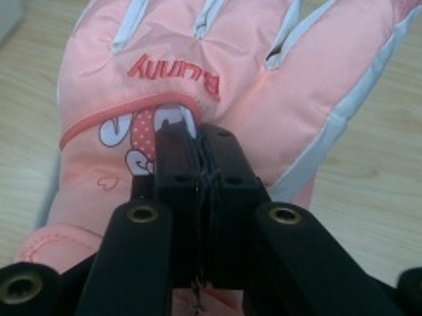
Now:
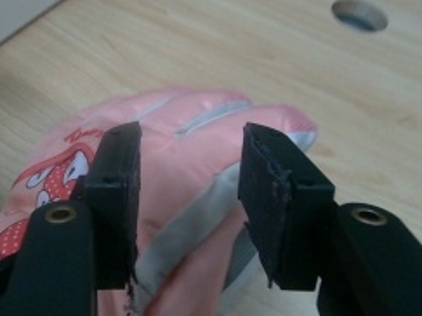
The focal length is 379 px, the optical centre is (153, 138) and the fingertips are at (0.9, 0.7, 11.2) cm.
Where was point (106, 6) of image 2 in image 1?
[37, 45]
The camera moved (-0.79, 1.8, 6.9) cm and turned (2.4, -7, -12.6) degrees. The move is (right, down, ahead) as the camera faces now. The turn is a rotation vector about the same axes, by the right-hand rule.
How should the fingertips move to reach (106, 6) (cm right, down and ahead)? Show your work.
Same point in image 1: (37, 45)
Lens distortion: small
Without the rotation = (37, 45) rotated by (-2.4, 7, 12.6) degrees = (107, 47)
Disparity in y = 47 - 6 = 41 px
Pixels from centre = 47 - 138 = -91 px
Depth = (focal length · move down - pixels from centre · move ahead) / disparity = (379 · 1.8 - (-91) · 6.9) / 41 = (682.2 - (-627.9)) / 41 = 1310.1 / 41 = 32.0 cm
Right of the camera = (x - centre x) · depth / focal length = (106 - 153) · 32.0 / 379 = -4.0 cm
Down from the camera = (y - centre y) · depth / focal length = (6 - 138) · 32.0 / 379 = -11.1 cm
Offset = (right, down, depth) - fingertips = (-4.0, -11.1, 32.0) - (0.9, 0.7, 11.2) = (-4.9, -11.8, 20.8) cm
Is that point where the fingertips would close? no
